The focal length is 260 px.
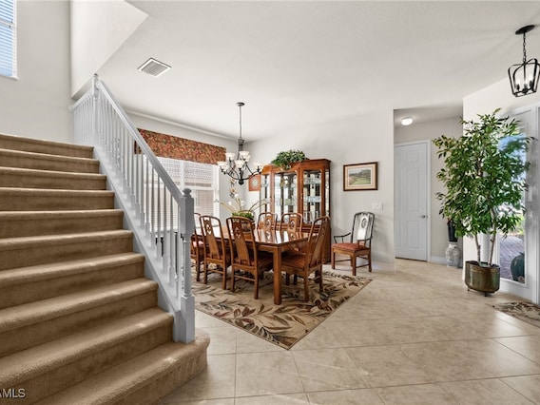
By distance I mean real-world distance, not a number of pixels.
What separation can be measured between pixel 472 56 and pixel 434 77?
0.47 m

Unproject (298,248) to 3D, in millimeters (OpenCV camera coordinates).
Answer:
(432, 692, 3835)

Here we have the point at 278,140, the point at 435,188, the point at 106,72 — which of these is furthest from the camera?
the point at 278,140

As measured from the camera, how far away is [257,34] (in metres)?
2.36

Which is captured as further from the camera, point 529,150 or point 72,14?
point 72,14

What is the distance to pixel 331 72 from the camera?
121 inches

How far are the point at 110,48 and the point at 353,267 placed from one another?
4.26m

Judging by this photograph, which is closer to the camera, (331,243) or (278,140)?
(331,243)

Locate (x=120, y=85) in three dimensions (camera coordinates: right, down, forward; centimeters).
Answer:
(-199, -156, 334)

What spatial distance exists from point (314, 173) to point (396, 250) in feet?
7.82

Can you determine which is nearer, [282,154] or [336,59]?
[336,59]

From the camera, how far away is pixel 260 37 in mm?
2393

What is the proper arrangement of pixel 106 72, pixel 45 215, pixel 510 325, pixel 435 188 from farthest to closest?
pixel 435 188, pixel 106 72, pixel 510 325, pixel 45 215

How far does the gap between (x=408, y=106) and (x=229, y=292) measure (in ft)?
13.1

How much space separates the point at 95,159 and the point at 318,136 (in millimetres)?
3888

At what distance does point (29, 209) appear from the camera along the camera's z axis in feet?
6.55

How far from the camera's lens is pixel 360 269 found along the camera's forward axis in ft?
14.5

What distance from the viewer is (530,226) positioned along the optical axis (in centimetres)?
304

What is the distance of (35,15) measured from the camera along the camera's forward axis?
3.63 meters

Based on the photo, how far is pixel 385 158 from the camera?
175 inches

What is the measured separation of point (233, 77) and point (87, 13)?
2.28 meters

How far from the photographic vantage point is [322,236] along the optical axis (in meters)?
3.09

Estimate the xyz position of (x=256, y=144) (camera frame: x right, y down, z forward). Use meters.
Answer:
(-0.34, -1.41, 6.27)
